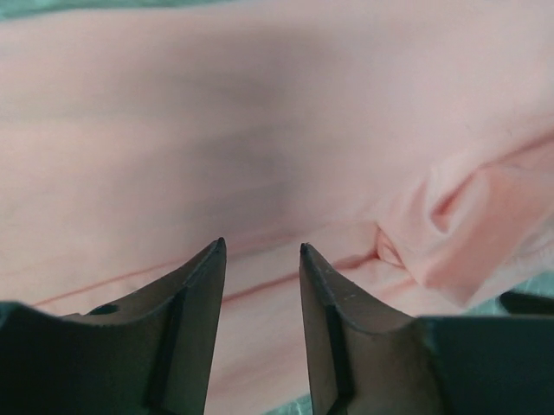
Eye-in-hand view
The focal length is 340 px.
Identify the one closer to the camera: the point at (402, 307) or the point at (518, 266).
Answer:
the point at (402, 307)
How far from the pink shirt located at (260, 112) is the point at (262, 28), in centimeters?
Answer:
3.7 cm
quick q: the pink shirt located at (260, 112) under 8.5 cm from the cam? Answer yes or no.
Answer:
no
